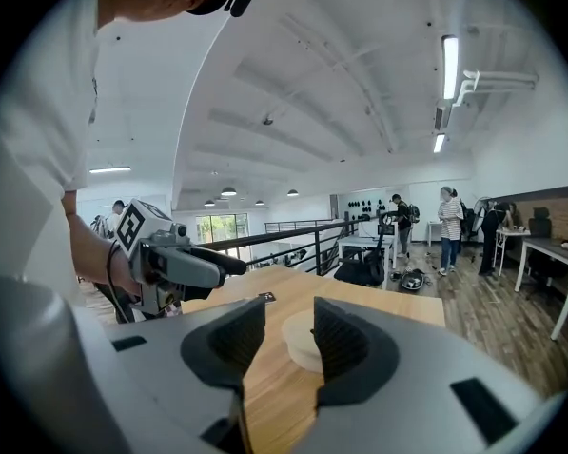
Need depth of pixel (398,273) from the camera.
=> 201.4 centimeters.
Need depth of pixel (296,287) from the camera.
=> 79.1 centimeters.
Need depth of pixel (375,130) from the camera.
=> 322.3 centimeters.
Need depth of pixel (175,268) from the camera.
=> 14.6 centimeters.
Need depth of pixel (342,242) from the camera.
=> 208.1 centimeters.
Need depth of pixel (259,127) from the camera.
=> 325.8 centimeters.
